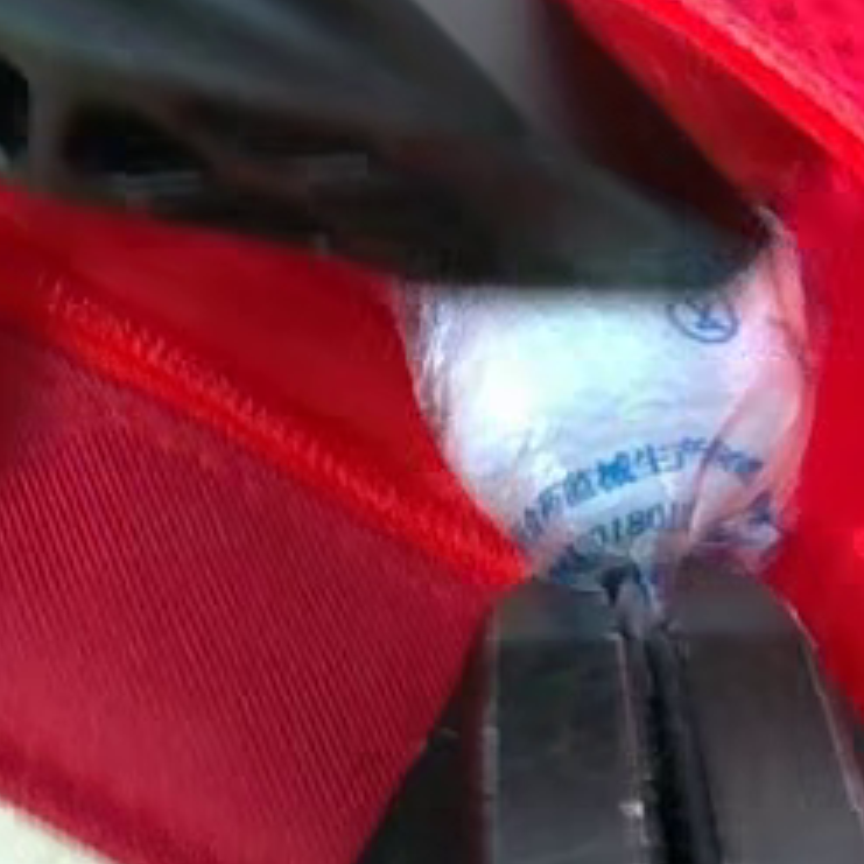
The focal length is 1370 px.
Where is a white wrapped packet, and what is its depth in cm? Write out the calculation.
Location: (617, 425)
Edge pixels: (442, 447), (805, 391)
Size in the image = √((805 − 442)² + (447 − 391)²) = 367 px
Physical size ≈ 2.5 cm
Depth = focal length × physical size / size in the image = 1370 × 2.5 / 367 = 9.3 cm
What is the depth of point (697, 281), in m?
0.091
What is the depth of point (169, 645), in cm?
10.8
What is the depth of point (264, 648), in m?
0.107
